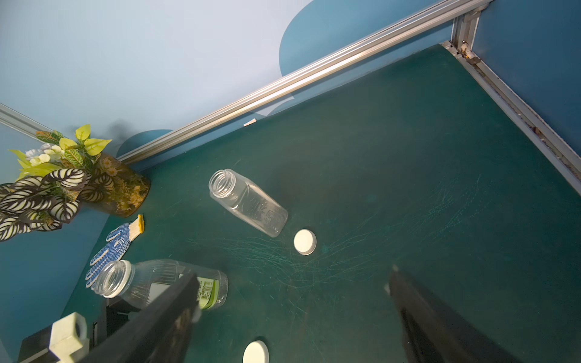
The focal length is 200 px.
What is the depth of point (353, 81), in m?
0.534
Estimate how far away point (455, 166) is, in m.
0.329
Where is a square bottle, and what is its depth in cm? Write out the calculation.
Pixel: (257, 209)
Opposite edges: (212, 176), (283, 226)
Span in pixels = sqrt((283 - 212)**2 + (226 - 176)**2) = 87 px
Actual span ~ 16.1 cm
Distance = focal length * actual span / span in pixels = 200 * 16.1 / 87 = 37.0 cm
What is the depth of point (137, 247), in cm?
59.1
